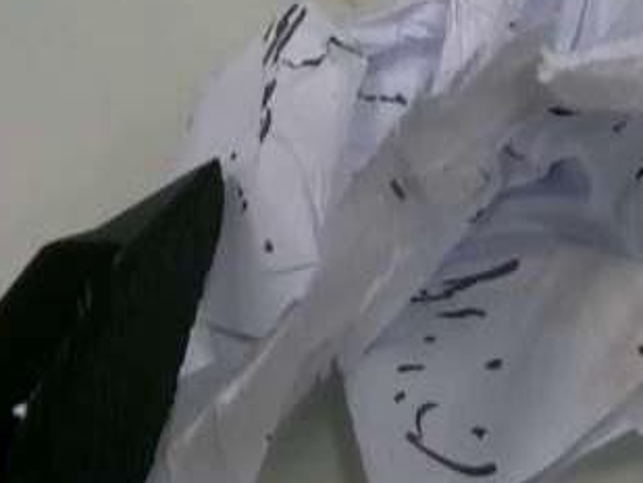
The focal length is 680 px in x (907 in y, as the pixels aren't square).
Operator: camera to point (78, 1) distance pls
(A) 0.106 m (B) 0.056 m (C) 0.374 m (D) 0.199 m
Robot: D
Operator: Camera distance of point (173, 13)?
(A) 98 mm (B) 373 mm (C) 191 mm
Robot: C
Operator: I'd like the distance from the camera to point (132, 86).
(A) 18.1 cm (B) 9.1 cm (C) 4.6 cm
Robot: A
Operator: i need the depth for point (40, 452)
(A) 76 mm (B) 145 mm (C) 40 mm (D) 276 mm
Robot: A
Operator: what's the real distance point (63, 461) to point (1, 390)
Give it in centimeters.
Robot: 0.8 cm
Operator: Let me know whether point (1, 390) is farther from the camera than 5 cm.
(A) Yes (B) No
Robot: A
